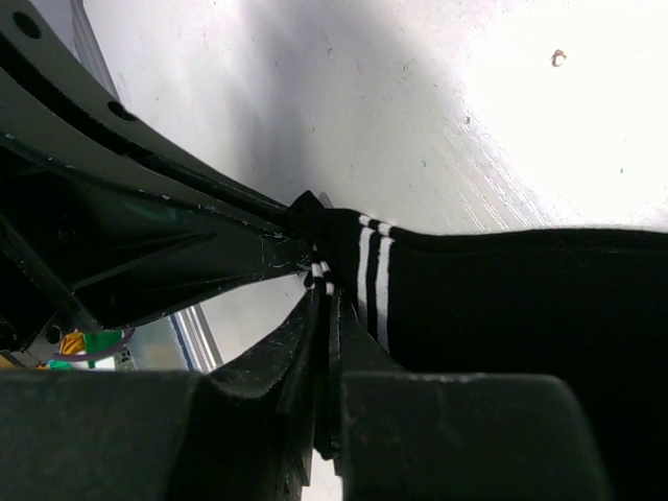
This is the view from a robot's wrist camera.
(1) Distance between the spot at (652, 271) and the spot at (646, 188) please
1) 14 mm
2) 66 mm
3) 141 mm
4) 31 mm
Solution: 1)
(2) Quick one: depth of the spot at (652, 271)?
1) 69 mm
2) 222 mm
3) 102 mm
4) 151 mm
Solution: 1)
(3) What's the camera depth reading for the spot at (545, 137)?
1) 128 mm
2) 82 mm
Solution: 2)
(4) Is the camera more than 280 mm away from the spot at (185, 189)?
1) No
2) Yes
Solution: 1)
